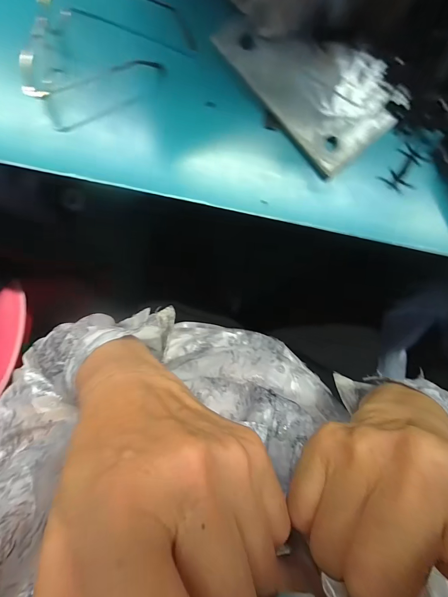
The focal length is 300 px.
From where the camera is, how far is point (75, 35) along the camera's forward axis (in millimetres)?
312

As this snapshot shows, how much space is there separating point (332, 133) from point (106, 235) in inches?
27.89

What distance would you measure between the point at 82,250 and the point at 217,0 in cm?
68.8

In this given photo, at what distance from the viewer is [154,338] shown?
316 mm

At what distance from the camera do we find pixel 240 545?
9.0cm

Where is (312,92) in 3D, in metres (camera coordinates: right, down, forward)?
(0.098, -0.228, 0.333)

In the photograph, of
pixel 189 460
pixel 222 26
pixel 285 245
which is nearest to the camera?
pixel 189 460

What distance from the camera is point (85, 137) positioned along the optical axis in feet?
1.10

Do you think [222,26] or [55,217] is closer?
[222,26]

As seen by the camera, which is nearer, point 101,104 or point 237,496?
point 237,496

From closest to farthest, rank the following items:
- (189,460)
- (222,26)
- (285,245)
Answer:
(189,460) < (222,26) < (285,245)

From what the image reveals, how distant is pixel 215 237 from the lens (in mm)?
906

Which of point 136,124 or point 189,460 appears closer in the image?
point 189,460

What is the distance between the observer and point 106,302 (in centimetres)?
89.7

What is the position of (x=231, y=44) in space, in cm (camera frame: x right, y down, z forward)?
(0.8, -27.0, 32.1)

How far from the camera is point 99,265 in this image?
2.886 ft

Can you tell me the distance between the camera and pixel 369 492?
0.10 m

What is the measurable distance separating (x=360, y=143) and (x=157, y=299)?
0.73 metres

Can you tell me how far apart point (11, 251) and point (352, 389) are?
814 millimetres

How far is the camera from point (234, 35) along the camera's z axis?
320 millimetres

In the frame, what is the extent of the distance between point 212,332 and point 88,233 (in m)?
0.59

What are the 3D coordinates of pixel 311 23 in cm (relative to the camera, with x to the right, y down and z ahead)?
(9.4, -29.3, 32.1)

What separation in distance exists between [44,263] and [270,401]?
771 mm
